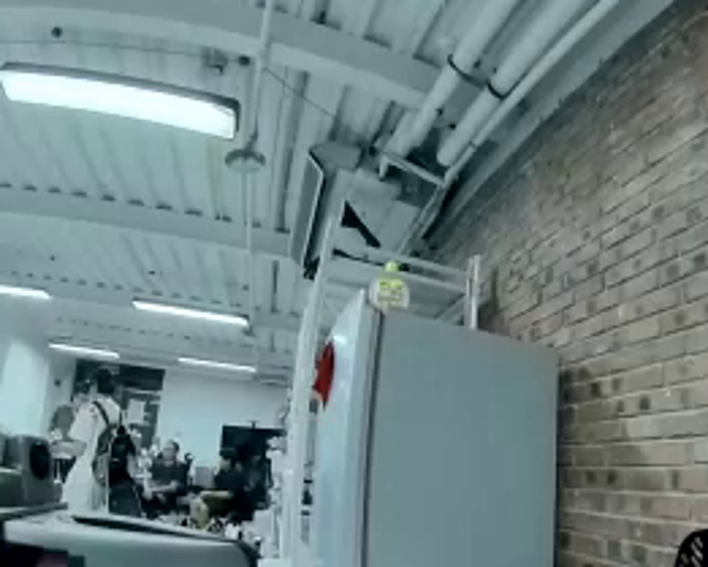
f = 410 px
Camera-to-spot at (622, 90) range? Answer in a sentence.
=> The spot at (622, 90) has a depth from the camera of 1.1 m.
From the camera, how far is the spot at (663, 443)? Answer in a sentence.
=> The z-distance from the camera to the spot at (663, 443) is 0.6 m.
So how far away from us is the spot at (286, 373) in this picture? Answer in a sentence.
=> The distance from the camera to the spot at (286, 373) comes out to 4.2 m.
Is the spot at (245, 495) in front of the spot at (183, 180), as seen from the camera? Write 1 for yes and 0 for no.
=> 0
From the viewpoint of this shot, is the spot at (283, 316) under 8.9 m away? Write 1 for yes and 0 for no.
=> 1
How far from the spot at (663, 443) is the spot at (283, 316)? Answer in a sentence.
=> The segment joining the spot at (283, 316) and the spot at (663, 443) has a length of 3.8 m.
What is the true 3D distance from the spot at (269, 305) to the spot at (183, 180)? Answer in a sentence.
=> The spot at (183, 180) lies at a distance from the spot at (269, 305) of about 1.5 m.
